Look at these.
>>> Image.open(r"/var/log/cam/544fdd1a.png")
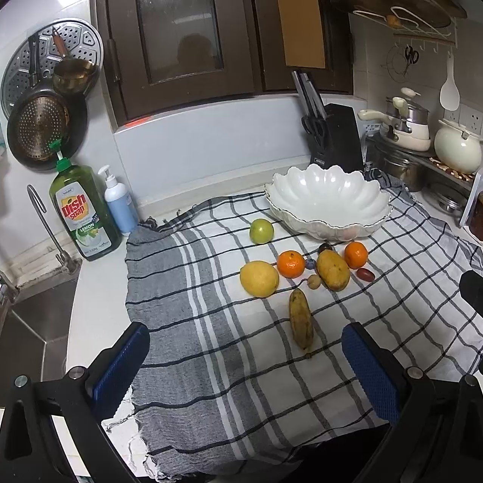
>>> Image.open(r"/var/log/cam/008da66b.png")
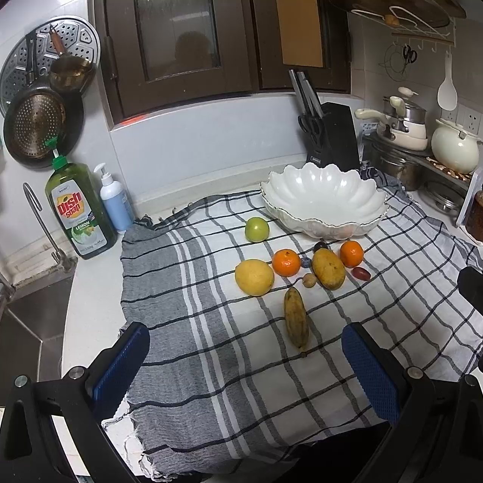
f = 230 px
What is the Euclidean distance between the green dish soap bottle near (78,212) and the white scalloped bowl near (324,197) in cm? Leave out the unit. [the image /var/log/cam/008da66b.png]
58.5
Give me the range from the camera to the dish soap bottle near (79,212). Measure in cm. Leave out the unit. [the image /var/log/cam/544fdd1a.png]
40.4
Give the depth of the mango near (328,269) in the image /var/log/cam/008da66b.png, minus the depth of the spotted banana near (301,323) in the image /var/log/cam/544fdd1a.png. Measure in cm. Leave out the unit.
5.0
